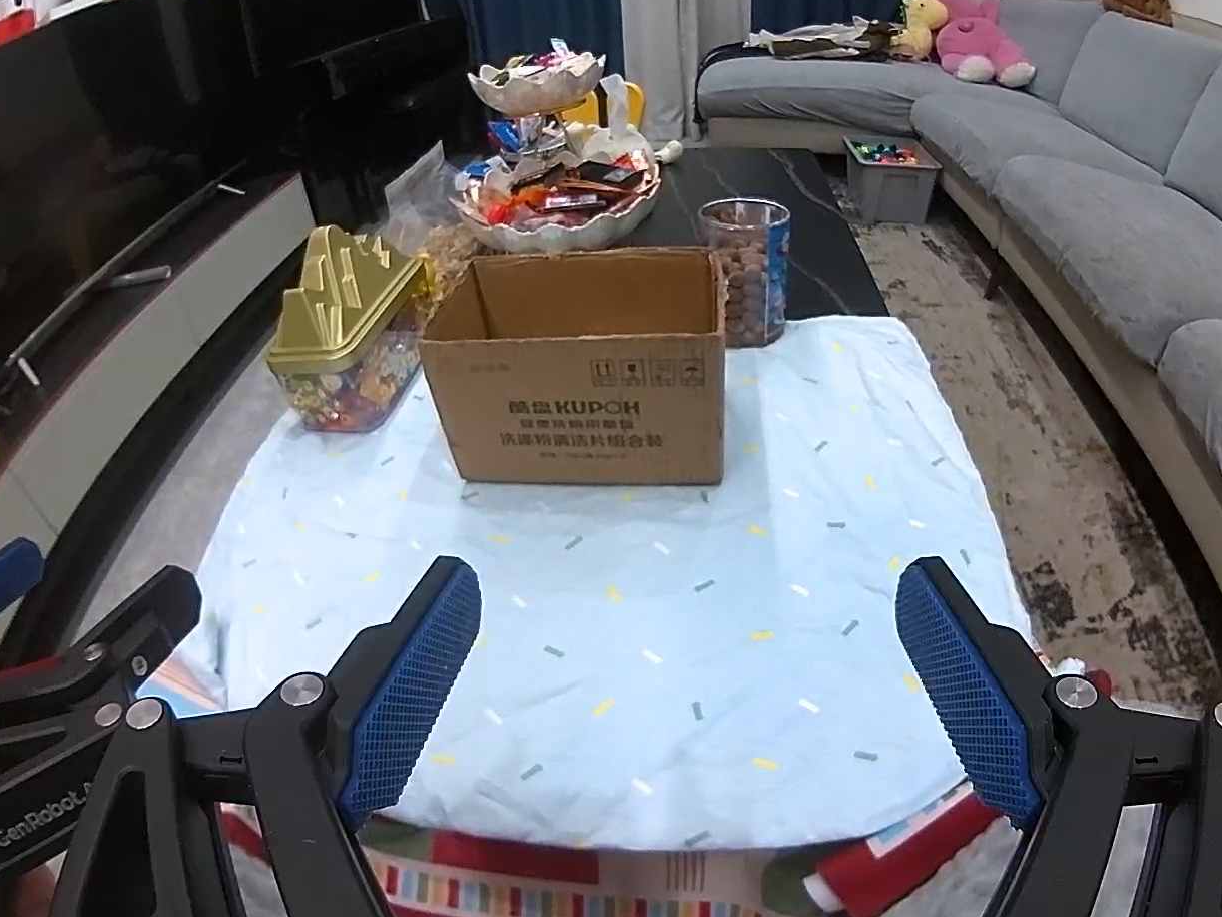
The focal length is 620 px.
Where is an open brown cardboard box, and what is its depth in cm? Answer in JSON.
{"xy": [585, 372], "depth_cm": 44.6}
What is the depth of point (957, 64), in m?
2.02
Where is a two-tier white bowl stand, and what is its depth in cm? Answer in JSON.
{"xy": [555, 201], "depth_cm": 74.5}
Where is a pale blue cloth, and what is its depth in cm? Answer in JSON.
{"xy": [630, 602], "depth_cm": 43.3}
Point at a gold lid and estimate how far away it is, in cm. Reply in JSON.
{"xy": [345, 342], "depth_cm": 53.9}
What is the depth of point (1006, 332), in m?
1.39
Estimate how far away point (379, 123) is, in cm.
196.0
